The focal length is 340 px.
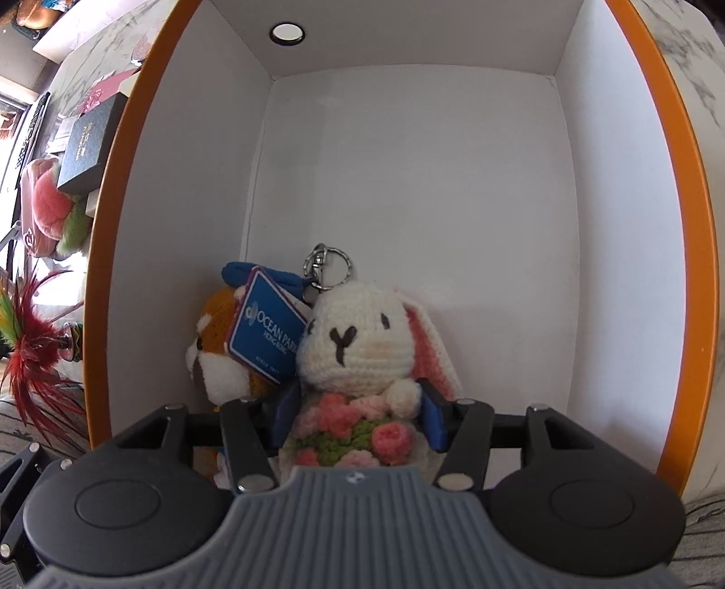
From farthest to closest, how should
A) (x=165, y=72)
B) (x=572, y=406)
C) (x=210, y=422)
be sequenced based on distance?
(x=572, y=406) → (x=165, y=72) → (x=210, y=422)

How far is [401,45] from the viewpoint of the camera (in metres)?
0.164

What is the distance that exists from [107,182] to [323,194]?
116 mm

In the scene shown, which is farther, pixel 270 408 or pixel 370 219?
pixel 370 219

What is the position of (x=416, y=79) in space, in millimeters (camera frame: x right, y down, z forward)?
(30, -146, 176)

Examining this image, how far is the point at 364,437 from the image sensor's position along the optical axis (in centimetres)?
10.7

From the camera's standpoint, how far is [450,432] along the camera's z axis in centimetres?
9.3

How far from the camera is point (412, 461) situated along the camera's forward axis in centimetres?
10.9

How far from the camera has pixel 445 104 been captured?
6.78 inches

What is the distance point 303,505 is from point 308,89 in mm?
230

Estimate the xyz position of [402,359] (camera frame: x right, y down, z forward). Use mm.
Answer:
(12, 18, 121)

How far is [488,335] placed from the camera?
0.169 m

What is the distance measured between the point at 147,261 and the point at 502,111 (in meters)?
0.207

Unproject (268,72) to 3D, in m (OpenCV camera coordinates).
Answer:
(-0.071, -0.170, 0.190)

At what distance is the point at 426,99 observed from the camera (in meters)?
0.174

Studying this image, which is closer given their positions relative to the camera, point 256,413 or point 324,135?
point 256,413

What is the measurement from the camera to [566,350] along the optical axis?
162 millimetres

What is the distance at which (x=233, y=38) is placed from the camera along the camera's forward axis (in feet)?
0.484

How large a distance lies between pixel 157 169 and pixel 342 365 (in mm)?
121

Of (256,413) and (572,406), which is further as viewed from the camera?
(572,406)

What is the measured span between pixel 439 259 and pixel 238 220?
0.120 m

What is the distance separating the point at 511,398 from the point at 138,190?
0.208m

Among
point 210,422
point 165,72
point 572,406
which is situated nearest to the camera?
point 210,422
